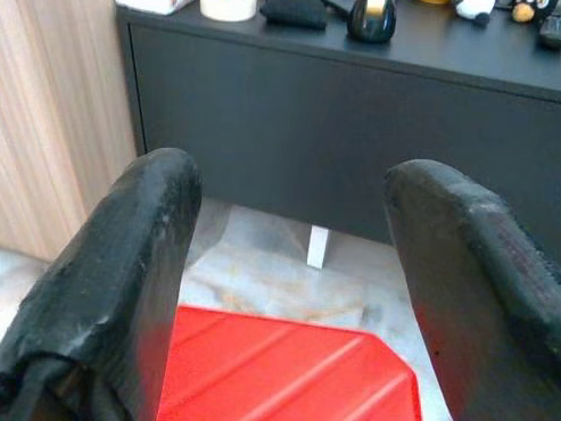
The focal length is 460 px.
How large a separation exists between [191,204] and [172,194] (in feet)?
0.048

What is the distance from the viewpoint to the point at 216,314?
1.472ft

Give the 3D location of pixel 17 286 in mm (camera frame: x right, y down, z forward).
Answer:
(-577, 165, 997)

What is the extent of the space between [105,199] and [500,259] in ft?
0.191

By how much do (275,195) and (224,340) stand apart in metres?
0.459

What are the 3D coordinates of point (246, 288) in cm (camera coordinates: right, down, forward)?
(-7.9, 17.6, 105.0)

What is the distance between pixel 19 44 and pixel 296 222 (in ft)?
2.579

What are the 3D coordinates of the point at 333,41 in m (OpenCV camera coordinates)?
(0.078, -0.250, 0.675)

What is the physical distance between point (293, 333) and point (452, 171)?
37.7 centimetres

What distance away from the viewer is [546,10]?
795 mm

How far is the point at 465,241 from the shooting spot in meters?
0.068

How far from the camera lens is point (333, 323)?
992mm

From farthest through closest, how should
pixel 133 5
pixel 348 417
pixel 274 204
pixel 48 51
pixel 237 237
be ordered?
pixel 237 237 → pixel 274 204 → pixel 133 5 → pixel 48 51 → pixel 348 417

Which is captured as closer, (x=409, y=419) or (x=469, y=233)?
(x=469, y=233)

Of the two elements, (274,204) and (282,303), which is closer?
(274,204)

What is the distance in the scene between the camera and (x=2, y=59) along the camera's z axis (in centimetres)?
61.2

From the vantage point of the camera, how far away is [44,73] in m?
0.614

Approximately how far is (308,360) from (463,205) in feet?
1.227

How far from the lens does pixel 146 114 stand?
82.6 centimetres

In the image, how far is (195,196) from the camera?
0.094m

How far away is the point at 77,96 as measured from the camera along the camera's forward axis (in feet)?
2.267

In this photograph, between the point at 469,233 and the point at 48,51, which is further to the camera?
the point at 48,51

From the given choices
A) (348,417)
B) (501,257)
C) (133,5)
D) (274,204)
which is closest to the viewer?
(501,257)
